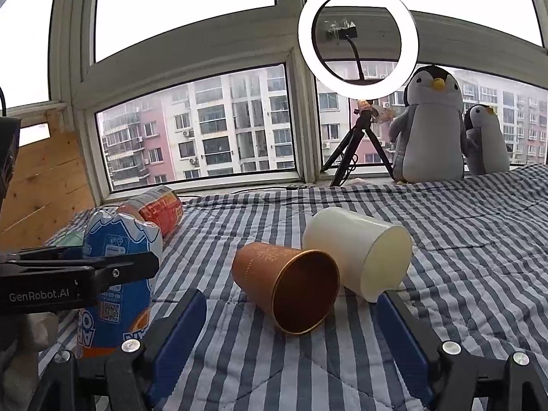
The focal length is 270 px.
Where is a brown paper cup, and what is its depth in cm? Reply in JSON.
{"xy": [294, 284], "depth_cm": 24.0}
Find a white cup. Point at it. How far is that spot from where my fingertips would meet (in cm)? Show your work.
Where the fingertips would meet: pixel (291, 293), depth: about 12.9 cm
White cup: pixel (371, 251), depth: about 20.3 cm
Ahead = object depth - fingertip depth = 20.3 - 12.9 = 7.4 cm
Right of the fingertips: about 6.4 cm
Down from the fingertips: about -1.2 cm
Total distance = sqrt(ahead^2 + right^2 + down^2) = sqrt(7.4^2 + 6.4^2 + (-1.2)^2) = 9.9 cm
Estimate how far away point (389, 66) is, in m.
0.503
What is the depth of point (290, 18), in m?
0.483
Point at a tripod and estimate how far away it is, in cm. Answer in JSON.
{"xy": [347, 146], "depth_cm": 52.2}
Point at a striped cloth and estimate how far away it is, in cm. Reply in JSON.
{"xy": [285, 407], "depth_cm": 14.2}
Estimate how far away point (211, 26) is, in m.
0.499
